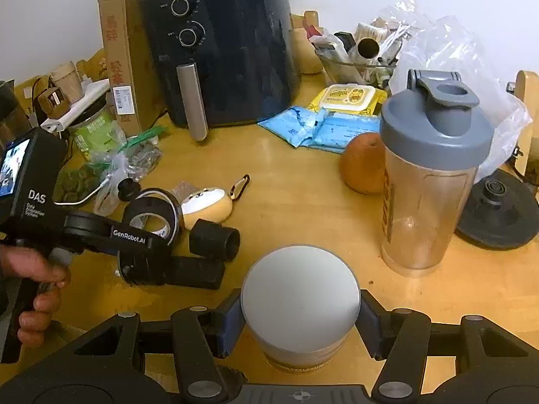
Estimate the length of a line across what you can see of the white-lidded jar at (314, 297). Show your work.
True size ~ 4.6 cm
Opposite edges: (253, 334), (354, 274)
Size in the image = sqrt((354 - 253)**2 + (334 - 274)**2) = 117 px
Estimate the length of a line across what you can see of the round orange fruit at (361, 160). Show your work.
True size ~ 7.7 cm
Opposite edges: (361, 133), (361, 194)
Size in the image = 194 - 133 = 61 px
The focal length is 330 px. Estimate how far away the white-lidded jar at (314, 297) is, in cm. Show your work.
Depth = focal length * true size / size in the image = 330 * 4.6 / 117 = 13.0 cm
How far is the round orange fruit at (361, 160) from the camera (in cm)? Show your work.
Depth = focal length * true size / size in the image = 330 * 7.7 / 61 = 41.7 cm
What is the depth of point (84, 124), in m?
0.502
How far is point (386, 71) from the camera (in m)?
0.527
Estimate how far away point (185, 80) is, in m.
0.450
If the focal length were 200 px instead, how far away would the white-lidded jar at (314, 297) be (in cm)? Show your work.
Depth = focal length * true size / size in the image = 200 * 4.6 / 117 = 7.9 cm
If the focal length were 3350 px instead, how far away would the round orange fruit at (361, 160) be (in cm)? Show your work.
Depth = focal length * true size / size in the image = 3350 * 7.7 / 61 = 422.9 cm
